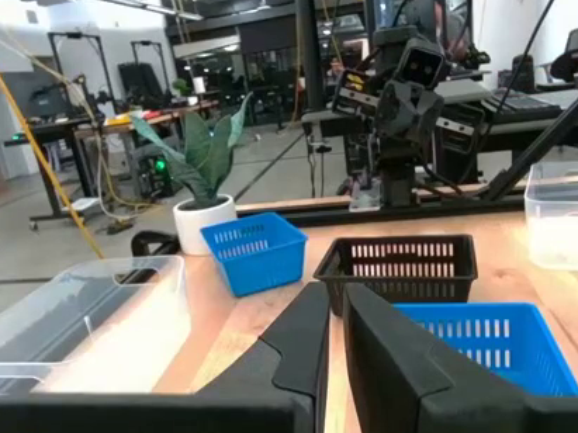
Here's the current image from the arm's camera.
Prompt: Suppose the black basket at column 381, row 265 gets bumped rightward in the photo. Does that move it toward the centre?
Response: no

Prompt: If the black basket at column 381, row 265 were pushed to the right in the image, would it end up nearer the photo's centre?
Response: no

